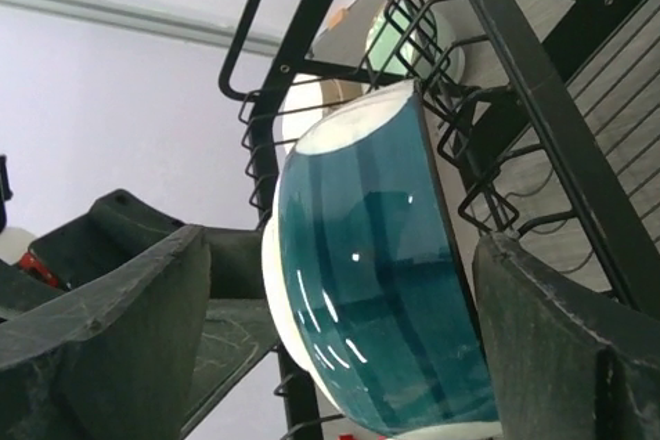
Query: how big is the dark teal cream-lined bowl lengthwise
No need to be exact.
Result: 3 in
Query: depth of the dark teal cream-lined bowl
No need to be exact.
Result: 6 in
